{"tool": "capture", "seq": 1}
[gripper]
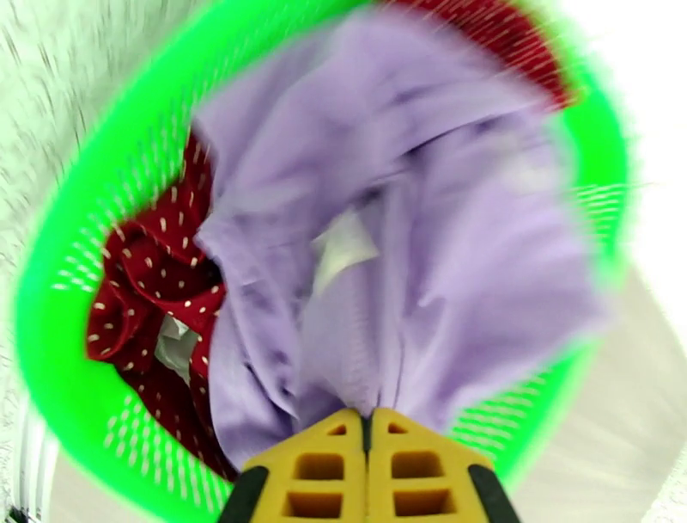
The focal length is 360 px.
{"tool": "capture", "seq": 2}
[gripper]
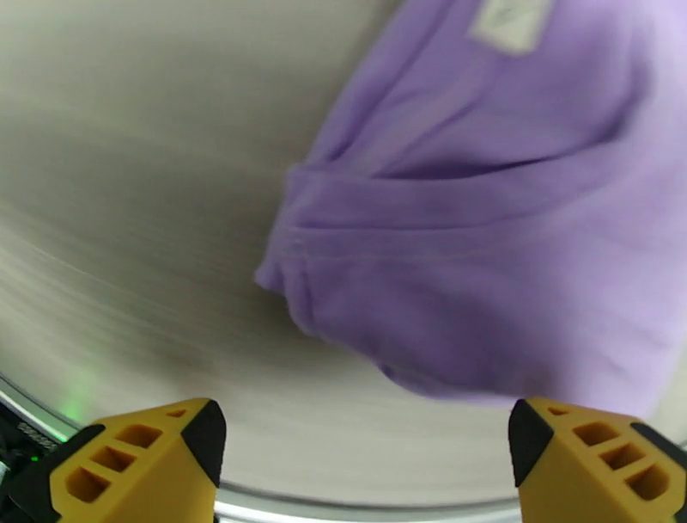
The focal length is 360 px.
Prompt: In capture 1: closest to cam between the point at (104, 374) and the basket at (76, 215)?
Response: Closer: the basket at (76, 215)

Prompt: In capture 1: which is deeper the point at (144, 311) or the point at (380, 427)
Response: Probably the point at (144, 311).

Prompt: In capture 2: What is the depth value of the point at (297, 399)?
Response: Roughly 4.5 inches from the viewpoint.

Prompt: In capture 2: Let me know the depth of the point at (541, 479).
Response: 2.7 inches from the camera.

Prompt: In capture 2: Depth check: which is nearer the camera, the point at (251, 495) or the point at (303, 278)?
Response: The point at (303, 278) sits closer.

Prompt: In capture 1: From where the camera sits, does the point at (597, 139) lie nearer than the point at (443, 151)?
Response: no

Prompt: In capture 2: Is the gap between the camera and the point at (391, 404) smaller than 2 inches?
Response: no

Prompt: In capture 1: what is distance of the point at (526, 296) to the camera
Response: I'd estimate 6.5 inches.

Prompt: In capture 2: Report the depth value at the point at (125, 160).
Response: Estimated at 3.4 inches.

